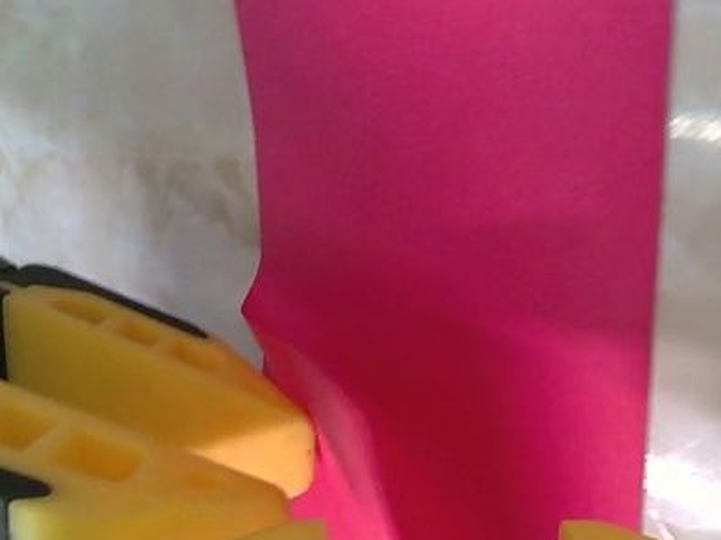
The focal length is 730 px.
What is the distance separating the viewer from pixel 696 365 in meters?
0.104

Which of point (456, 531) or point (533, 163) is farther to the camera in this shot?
point (456, 531)

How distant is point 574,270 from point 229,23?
0.315 feet

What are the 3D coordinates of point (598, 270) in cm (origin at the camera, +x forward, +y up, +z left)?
(11.3, 0.0, -3.8)

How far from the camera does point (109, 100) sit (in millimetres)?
202

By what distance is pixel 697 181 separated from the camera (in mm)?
100

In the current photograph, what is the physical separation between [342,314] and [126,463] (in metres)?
0.056

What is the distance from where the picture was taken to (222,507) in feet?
0.364

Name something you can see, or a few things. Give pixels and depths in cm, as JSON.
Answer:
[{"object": "sheet", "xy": [460, 107], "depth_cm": 12.6}]

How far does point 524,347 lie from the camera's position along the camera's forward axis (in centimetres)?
12.5

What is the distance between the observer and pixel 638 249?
108mm

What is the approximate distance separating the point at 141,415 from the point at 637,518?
0.294 feet

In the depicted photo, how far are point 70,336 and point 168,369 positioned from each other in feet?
0.061

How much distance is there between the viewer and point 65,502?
0.095 m

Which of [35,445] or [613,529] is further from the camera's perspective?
[35,445]

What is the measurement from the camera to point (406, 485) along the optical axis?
150 mm

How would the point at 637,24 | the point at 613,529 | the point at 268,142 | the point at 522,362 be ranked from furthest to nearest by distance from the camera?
the point at 268,142 → the point at 522,362 → the point at 637,24 → the point at 613,529

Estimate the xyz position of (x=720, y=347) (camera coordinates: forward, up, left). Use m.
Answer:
(0.101, -0.011, -0.053)
